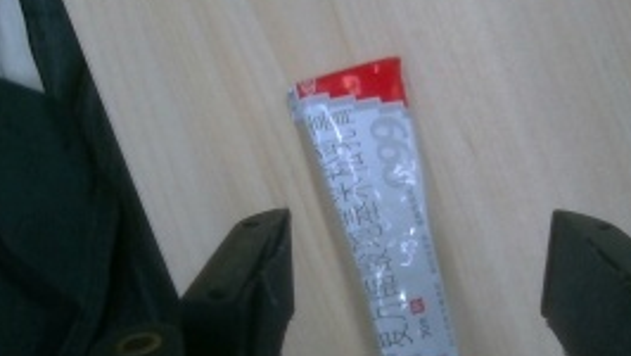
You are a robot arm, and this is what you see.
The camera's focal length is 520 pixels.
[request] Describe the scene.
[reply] A long, shiny white package with a red end and printed characters lies on a pale wood-grain surface. Two dark gripper fingers reach in from the bottom, one on each side of it. Dark fabric is visible along the left side.
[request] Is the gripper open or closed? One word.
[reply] Open
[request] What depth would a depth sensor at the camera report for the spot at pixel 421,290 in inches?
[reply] 5.1 inches
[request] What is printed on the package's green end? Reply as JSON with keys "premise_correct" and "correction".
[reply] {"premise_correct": false, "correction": "The package has a red end, not a green one."}
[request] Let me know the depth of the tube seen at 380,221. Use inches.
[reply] 5.4 inches
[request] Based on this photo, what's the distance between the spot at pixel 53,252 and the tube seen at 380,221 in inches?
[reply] 6.6 inches
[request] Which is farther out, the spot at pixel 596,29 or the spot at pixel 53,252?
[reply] the spot at pixel 53,252
